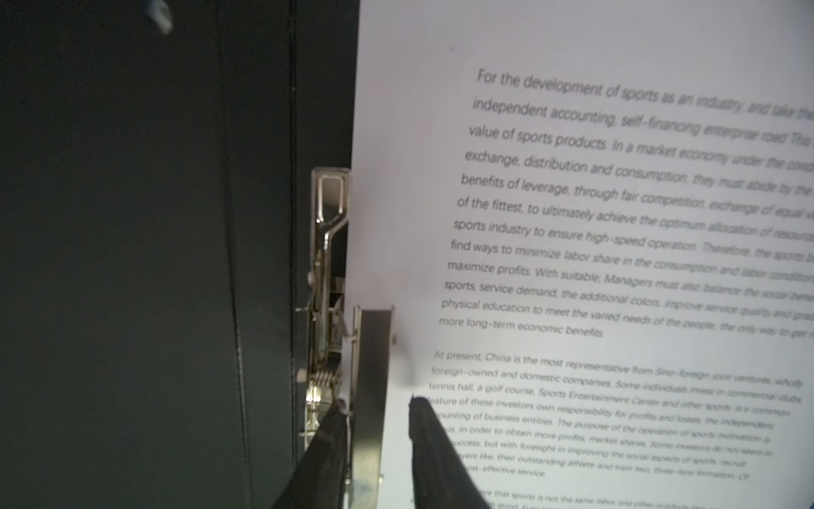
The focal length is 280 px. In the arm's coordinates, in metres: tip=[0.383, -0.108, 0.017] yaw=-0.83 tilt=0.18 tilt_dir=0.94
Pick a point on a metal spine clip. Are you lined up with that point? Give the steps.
Metal spine clip: pixel (324, 264)
Going straight down, the gripper lands at: (380, 416)
Gap right in the image: about -0.018 m
Gap up in the image: about 0.047 m
Image right, in the arm's axes = (cos(yaw), sin(yaw)) = (cos(-0.83), sin(-0.83)) = (0.675, -0.738)
Image up, in the arm's axes = (-sin(yaw), cos(yaw)) = (0.738, 0.675)
Move = gap right * image right + gap up * image up = -0.018 * (0.675, -0.738) + 0.047 * (0.738, 0.675) = (0.023, 0.045) m
New position = tip + move = (0.383, -0.108) + (0.023, 0.045) = (0.406, -0.063) m
Length of the move = sqrt(0.023^2 + 0.045^2) = 0.051 m
Lined up (within 0.02 m)? 0.051 >= 0.02, so no
